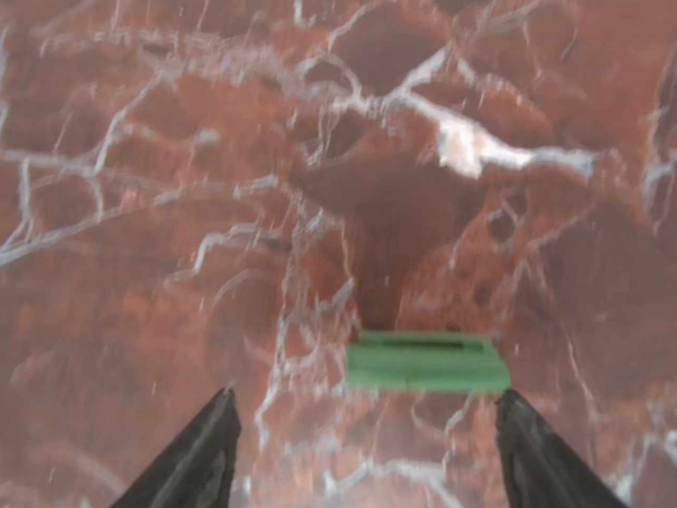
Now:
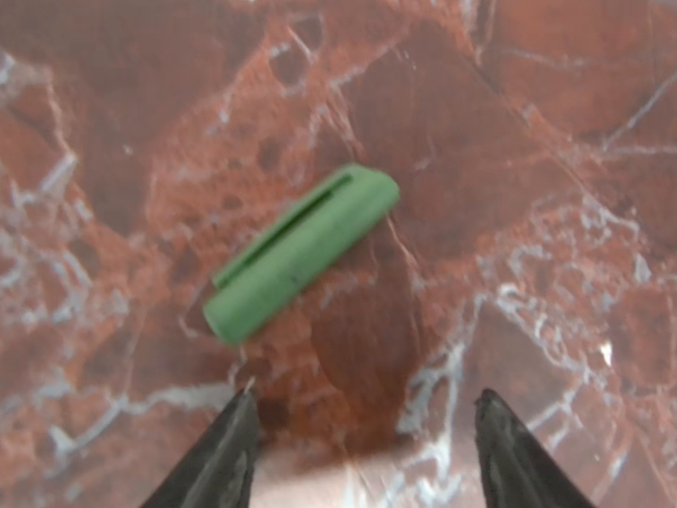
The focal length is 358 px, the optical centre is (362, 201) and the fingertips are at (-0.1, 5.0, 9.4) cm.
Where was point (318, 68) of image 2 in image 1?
[522, 231]
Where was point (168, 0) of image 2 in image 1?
[420, 176]
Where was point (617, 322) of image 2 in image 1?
out of view
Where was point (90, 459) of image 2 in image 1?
[345, 501]
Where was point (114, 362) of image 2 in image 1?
[366, 432]
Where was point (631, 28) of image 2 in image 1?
out of view
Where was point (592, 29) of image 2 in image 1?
out of view
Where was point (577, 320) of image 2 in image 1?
out of view
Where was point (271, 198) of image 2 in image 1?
[481, 328]
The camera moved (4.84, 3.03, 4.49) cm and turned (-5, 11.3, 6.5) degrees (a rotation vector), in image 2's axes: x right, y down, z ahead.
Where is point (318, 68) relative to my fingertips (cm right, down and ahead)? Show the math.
Same point in image 1: (522, 231)
Lens distortion: small
Without the rotation = (522, 231) rotated by (5, -11.3, -6.5) degrees = (444, 185)
Parallax in x = 444 - 318 = 126 px
Pixels from centre = 444 - 362 = 82 px
Depth = (focal length × move right - pixels from centre × move ahead) / parallax = (358 × 4.84 - 82 × 4.49) / 126 = (1732.72 - 368.18) / 126 = 1364.54 / 126 = 10.8 cm
Right of the camera ≈ -1.3 cm
Down from the camera ≈ -3.8 cm
From the fingertips = (right, down, depth) - fingertips = (-1.3, -3.8, 10.8) - (-0.1, 5.0, 9.4) = (-1.2, -8.8, 1.4) cm
Between the fingers? no
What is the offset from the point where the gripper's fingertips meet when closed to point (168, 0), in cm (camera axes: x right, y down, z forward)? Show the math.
Same point in image 1: (420, 176)
Lens distortion: small
Without the rotation = (420, 176) rotated by (5, -11.3, -6.5) degrees = (344, 142)
Parallax in x = 344 - 168 = 176 px
Pixels from centre = 344 - 362 = -18 px
Depth = (focal length × move right - pixels from centre × move ahead) / parallax = (358 × 4.84 - (-18) × 4.49) / 176 = (1732.72 - (-80.82)) / 176 = 1813.54 / 176 = 10.3 cm
Right of the camera ≈ -5.6 cm
Down from the camera ≈ -5.4 cm
From the fingertips = (right, down, depth) - fingertips = (-5.6, -5.4, 10.3) - (-0.1, 5.0, 9.4) = (-5.5, -10.4, 0.9) cm
Between the fingers? no
